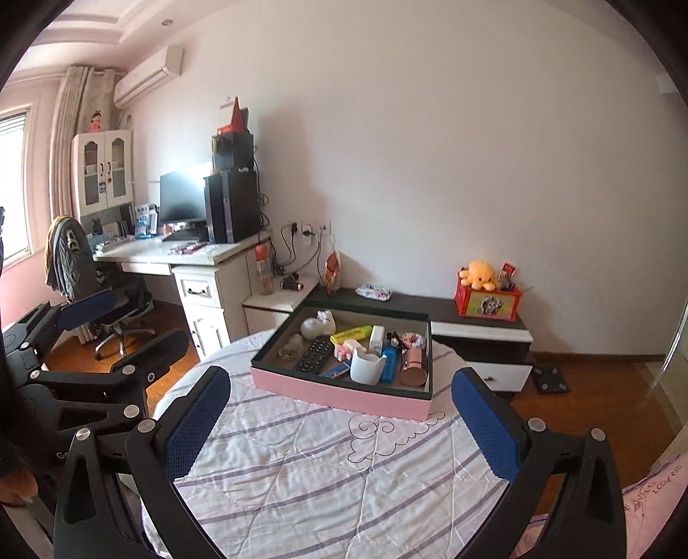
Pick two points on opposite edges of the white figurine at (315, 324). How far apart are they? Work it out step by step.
Real size ≈ 7.1 cm
Edge pixels: (300, 328), (334, 321)
Apparent size = √((334 - 300)² + (328 - 321)²) = 35 px
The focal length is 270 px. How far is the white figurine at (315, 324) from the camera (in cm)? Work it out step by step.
Distance = focal length · real size / apparent size = 270 · 7.1 / 35 = 54.8 cm
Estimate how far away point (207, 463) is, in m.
0.267
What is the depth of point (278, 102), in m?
1.212
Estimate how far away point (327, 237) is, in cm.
147.4
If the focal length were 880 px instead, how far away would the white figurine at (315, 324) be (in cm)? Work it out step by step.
Distance = focal length · real size / apparent size = 880 · 7.1 / 35 = 178.5 cm
